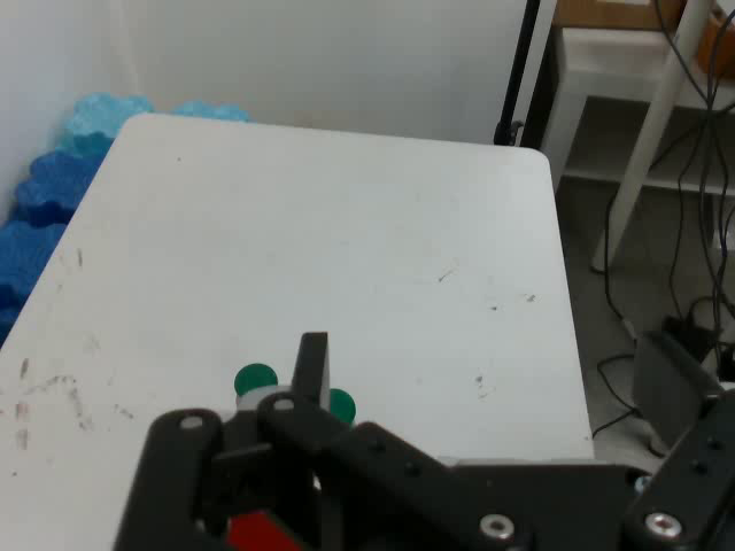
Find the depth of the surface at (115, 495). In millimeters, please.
Around 618 mm.
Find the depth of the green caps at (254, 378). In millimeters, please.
Around 584 mm.
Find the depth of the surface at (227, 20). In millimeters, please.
Around 1293 mm.
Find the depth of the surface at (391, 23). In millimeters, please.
Around 1284 mm.
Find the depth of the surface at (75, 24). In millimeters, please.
Around 1123 mm.
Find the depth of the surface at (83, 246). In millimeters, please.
Around 817 mm.
